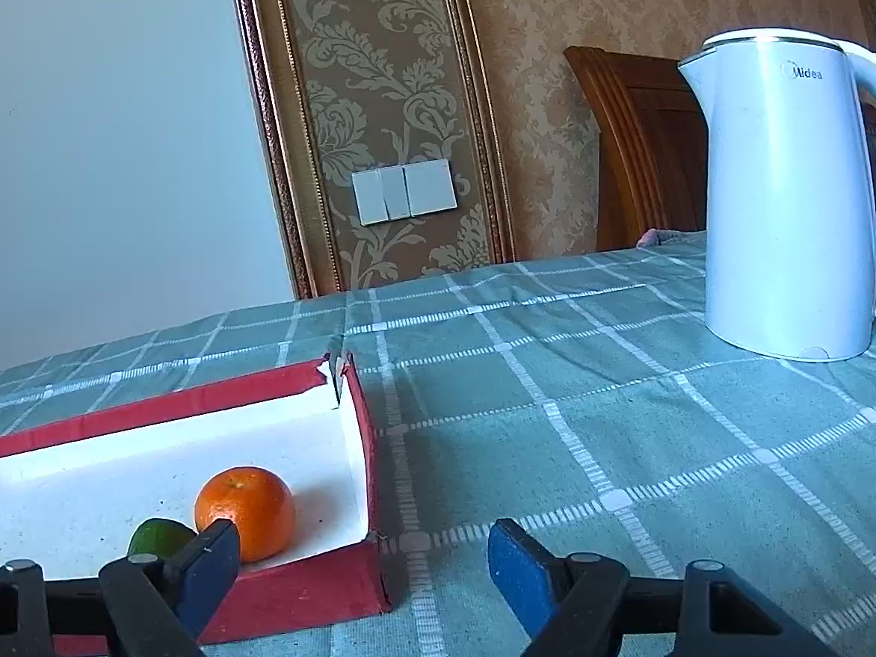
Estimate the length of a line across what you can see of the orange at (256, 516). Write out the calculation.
Actual span ≈ 4.4 cm
Endpoints: (208, 482), (290, 540)
Span in pixels = √((290 − 208)² + (540 − 482)²) = 100 px
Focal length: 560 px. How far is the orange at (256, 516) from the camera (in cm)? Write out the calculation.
Distance from the camera = focal length × actual span / span in pixels = 560 × 4.4 / 100 = 24.6 cm
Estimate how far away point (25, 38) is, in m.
0.685
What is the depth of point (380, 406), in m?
0.368
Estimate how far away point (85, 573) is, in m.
0.243
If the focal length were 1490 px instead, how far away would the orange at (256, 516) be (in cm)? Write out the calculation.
Distance from the camera = focal length × actual span / span in pixels = 1490 × 4.4 / 100 = 65.6 cm
